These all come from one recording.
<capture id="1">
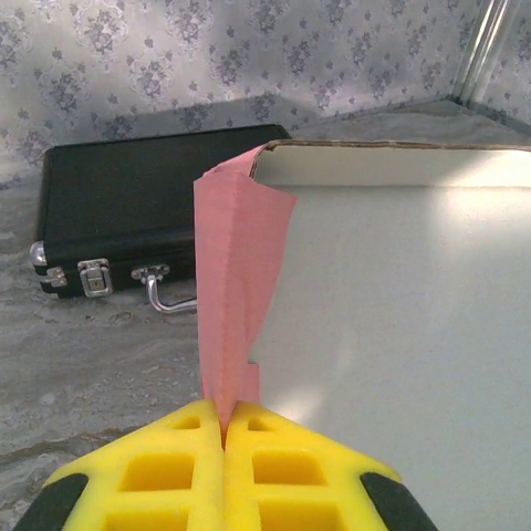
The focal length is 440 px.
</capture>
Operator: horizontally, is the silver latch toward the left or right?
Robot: left
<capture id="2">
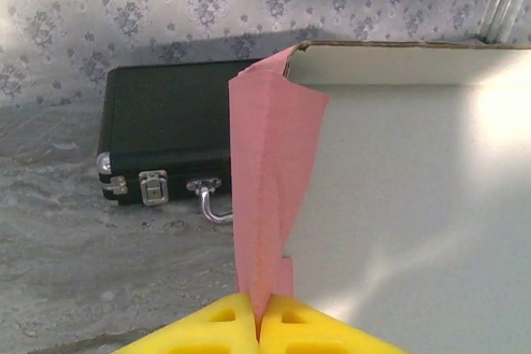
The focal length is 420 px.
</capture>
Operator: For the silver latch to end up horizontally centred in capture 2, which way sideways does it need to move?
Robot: right
